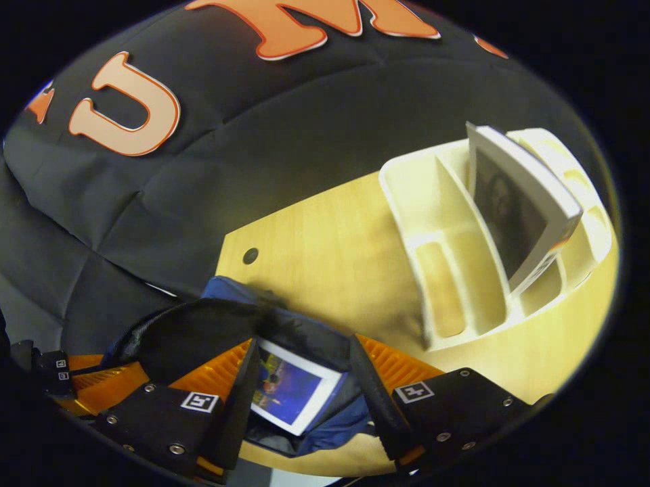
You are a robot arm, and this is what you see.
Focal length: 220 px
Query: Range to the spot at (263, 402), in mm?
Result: 283 mm.
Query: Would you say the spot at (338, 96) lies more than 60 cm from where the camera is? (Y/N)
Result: N.
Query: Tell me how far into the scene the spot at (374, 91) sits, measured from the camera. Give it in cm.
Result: 30.7 cm.
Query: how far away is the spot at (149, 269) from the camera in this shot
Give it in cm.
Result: 62.2 cm.
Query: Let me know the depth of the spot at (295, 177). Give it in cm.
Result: 50.8 cm.
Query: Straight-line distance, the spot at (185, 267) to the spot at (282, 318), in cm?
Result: 58.6 cm.
